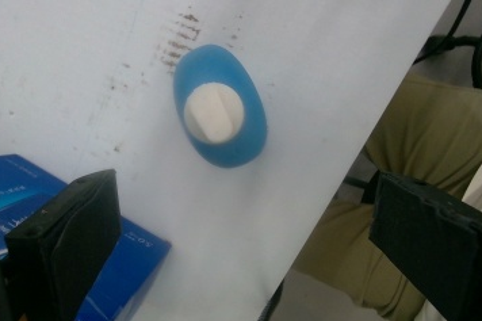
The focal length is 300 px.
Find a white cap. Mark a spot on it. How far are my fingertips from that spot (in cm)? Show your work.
Where the fingertips would meet: at (240, 182), depth ≈ 11.4 cm
White cap: at (214, 113), depth ≈ 14.9 cm
Forward = object depth − fingertip depth = 14.9 − 11.4 = 3.5 cm
Right of the fingertips ≈ -1.0 cm
Down from the fingertips ≈ -3.3 cm
Distance = √(forward² + right² + down²) = √(3.5² + (-1.0)² + (-3.3)²) = 4.9 cm
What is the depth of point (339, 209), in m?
0.494
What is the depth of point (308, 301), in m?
0.961
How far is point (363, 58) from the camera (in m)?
0.316
